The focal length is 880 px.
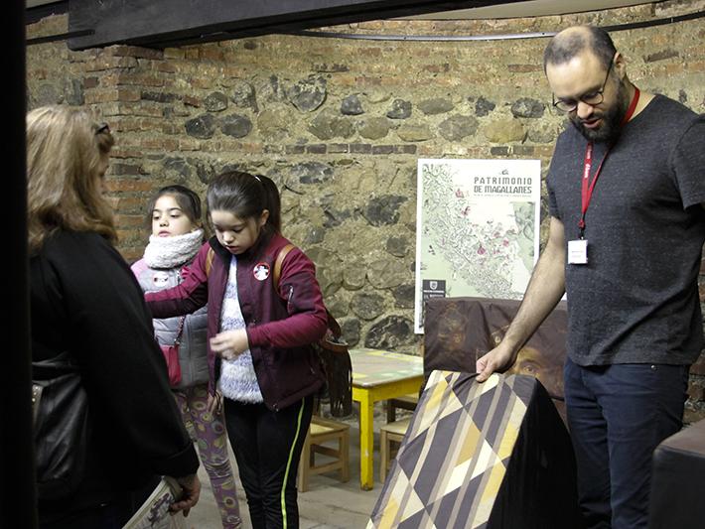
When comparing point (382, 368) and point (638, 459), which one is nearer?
point (638, 459)

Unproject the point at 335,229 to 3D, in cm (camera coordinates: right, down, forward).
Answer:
(-11, -22, 555)

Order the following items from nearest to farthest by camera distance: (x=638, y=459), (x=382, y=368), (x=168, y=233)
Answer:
(x=638, y=459)
(x=168, y=233)
(x=382, y=368)

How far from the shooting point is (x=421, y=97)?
17.9ft

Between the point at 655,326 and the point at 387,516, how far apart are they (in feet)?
2.58

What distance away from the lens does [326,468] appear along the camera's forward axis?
434 centimetres

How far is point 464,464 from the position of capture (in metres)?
2.10

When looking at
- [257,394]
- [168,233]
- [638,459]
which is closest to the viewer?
[638,459]

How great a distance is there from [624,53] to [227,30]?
217cm

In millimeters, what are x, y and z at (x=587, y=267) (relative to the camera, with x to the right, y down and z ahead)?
(580, 7, 2174)

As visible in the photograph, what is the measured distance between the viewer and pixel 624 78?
214 cm

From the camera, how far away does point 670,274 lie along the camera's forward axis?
208 cm

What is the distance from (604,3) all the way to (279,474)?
326 centimetres

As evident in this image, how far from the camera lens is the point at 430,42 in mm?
5398

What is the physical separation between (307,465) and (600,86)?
2684 mm

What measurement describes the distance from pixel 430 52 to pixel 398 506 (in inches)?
149

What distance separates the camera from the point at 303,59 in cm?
543

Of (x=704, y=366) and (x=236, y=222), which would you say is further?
(x=704, y=366)

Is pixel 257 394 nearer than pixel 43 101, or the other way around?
pixel 257 394

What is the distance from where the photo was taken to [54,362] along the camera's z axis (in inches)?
61.1

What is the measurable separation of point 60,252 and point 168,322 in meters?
1.63

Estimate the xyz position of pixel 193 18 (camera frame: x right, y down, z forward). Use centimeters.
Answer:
(-79, -123, 438)

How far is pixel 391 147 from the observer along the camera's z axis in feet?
18.1
